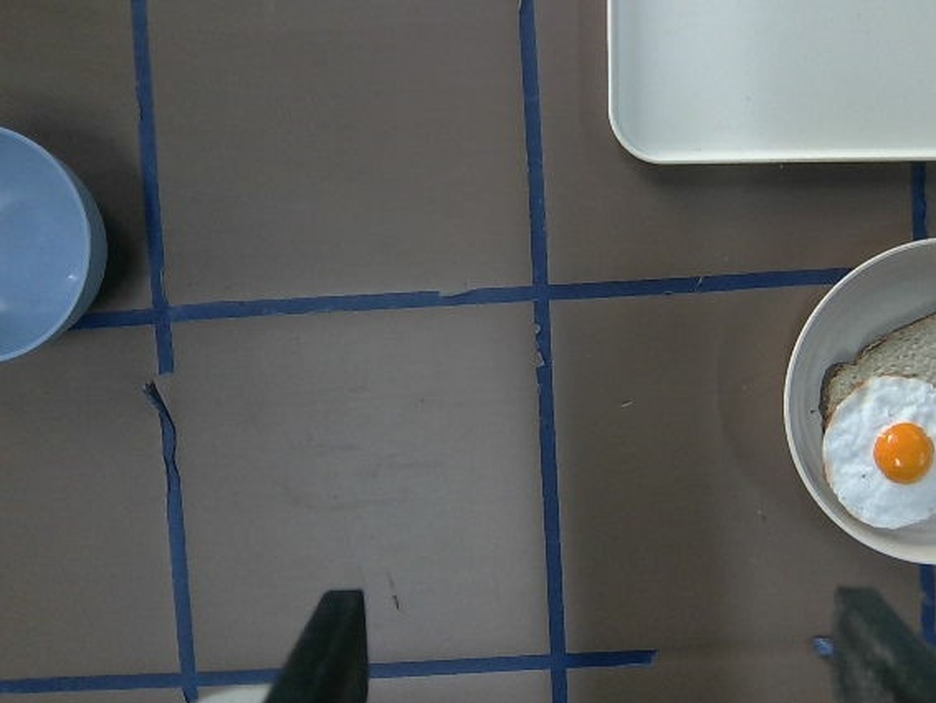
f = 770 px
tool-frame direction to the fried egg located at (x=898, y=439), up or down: down
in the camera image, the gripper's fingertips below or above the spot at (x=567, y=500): below
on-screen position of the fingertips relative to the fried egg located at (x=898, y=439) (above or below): below
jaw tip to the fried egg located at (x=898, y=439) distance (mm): 360
